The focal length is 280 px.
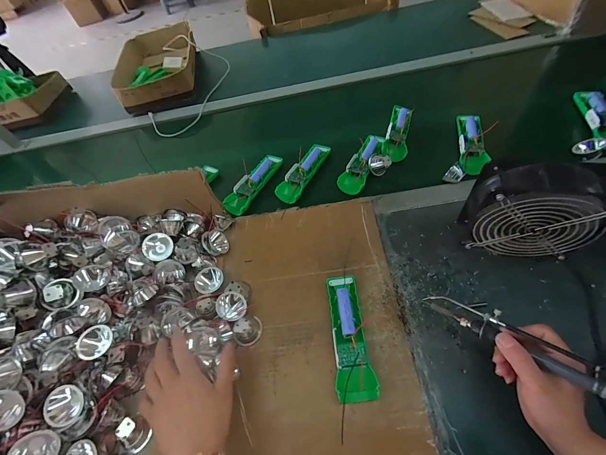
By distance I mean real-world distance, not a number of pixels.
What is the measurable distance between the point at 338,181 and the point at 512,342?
0.350 m

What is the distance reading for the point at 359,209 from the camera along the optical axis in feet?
1.631

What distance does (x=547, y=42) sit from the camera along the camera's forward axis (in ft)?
1.725

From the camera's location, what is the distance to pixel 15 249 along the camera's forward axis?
38.6cm

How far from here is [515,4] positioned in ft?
2.024

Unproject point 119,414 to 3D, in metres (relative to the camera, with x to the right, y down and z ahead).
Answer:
(-0.230, 0.236, 0.361)

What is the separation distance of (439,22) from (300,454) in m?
0.910

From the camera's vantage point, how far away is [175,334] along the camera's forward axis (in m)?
0.368

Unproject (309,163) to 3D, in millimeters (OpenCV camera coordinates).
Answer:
(14, -127, 560)

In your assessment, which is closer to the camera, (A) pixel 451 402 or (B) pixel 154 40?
(A) pixel 451 402

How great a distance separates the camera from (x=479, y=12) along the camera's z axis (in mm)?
643

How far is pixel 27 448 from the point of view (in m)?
0.328

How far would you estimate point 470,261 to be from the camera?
16.44 inches

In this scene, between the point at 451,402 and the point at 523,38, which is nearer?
the point at 451,402

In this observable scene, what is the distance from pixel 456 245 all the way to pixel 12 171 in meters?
1.316

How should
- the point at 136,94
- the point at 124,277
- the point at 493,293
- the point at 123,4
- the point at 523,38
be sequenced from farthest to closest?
the point at 123,4
the point at 136,94
the point at 523,38
the point at 124,277
the point at 493,293

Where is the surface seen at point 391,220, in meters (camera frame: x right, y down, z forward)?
(0.151, -0.013, 0.479)

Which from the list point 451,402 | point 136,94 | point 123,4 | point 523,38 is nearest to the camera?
point 451,402

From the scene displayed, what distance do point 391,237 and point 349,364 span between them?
211mm

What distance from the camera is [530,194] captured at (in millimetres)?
317

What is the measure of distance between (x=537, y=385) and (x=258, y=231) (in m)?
0.415

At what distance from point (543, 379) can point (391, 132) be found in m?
0.434
